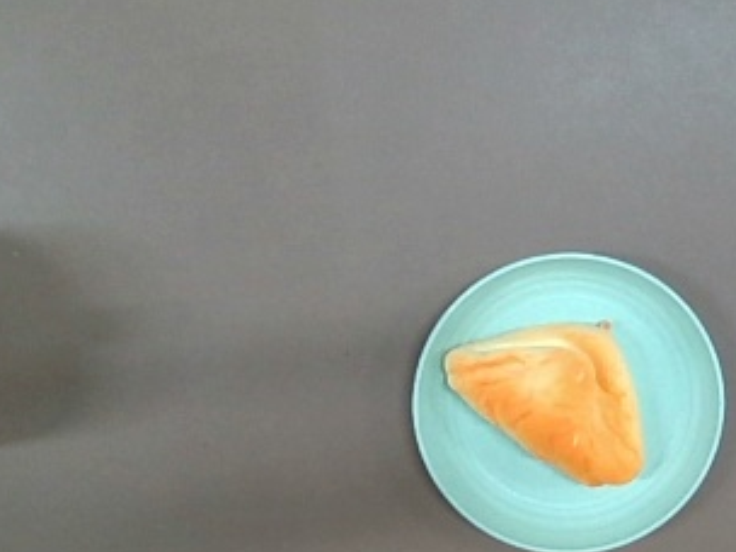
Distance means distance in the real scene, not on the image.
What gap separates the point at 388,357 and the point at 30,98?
0.28 m

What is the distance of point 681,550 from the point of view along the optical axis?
60.0 centimetres

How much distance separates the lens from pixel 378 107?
0.61 m

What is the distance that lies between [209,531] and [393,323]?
0.646ft

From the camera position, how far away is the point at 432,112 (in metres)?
0.60

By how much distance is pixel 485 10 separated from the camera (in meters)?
0.59

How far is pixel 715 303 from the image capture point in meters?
0.58

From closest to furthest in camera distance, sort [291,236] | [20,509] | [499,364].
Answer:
[499,364], [291,236], [20,509]

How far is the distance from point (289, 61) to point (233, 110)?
0.05 metres

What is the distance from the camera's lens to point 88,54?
639 mm

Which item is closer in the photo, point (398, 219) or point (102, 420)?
point (398, 219)

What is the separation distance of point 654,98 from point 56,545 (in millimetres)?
508

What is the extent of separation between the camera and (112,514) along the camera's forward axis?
0.67 m

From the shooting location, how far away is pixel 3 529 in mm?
685

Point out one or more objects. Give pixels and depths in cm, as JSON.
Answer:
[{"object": "pale green plate", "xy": [686, 458], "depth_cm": 58.3}, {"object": "triangular pastry", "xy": [553, 400], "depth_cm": 56.5}]

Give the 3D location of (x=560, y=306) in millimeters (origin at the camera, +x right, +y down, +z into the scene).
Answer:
(124, 19, 592)

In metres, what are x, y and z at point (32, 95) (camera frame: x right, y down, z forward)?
(-0.209, -0.112, 0.649)

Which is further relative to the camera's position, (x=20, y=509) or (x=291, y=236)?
(x=20, y=509)
